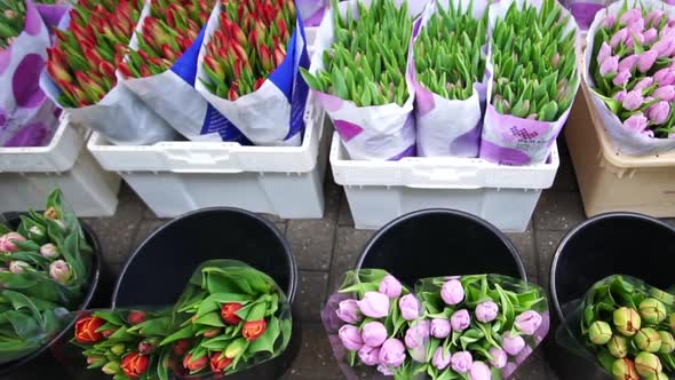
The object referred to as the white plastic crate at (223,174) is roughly 1.3 feet long.
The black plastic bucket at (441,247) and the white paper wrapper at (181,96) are 1.7 feet apart.
